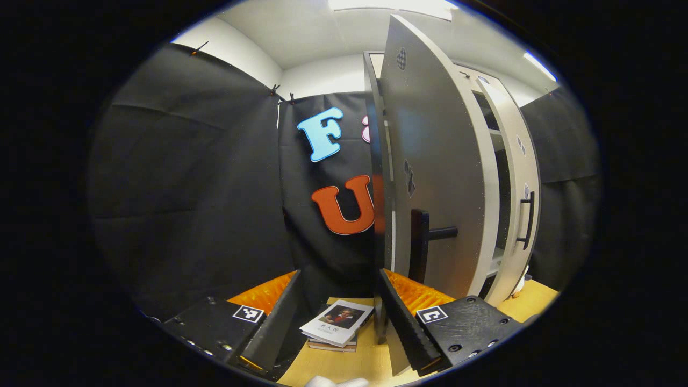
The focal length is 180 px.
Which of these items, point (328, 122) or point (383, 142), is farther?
point (328, 122)

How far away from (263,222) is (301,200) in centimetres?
25.8

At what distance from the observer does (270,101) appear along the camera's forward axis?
0.732 meters

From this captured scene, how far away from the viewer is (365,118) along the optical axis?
851 millimetres

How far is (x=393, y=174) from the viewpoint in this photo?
32.2 cm

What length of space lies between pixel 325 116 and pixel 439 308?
999 mm

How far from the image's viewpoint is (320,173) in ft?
2.950

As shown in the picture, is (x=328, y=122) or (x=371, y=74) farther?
(x=328, y=122)

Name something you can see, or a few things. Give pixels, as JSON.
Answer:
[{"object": "table", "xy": [344, 365]}]

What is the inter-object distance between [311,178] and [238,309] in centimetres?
87.5

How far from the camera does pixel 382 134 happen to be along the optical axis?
1.052 feet

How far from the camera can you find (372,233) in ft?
2.956

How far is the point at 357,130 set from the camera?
0.859m

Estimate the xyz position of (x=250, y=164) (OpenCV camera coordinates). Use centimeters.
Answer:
(-41.6, -15.6, 65.0)

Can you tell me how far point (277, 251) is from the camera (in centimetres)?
77.1

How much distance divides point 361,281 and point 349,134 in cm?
96.3

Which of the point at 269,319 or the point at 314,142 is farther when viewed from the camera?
the point at 314,142

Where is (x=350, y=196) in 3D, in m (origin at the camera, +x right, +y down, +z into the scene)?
(0.013, -0.002, 0.892)
